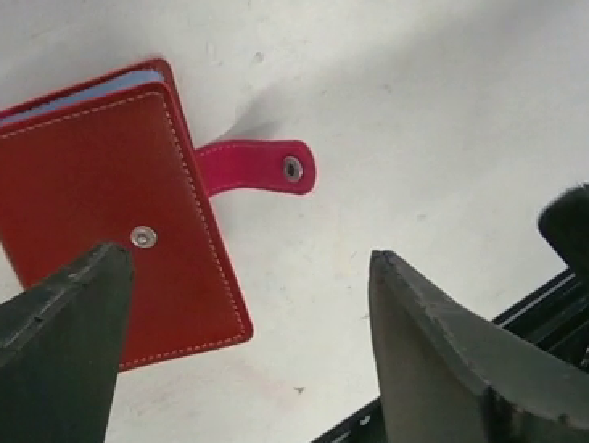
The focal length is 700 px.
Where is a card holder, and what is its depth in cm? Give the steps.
Location: (90, 174)
Edge pixels: (13, 266), (312, 157)
Apparent span = sqrt((312 - 13)^2 + (266 - 157)^2) = 318 px
Actual span ≈ 11.2 cm
Distance = focal length * actual span / apparent span = 700 * 11.2 / 318 = 24.7 cm
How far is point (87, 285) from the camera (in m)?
0.120
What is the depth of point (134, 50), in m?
0.254
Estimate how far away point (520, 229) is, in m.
0.397
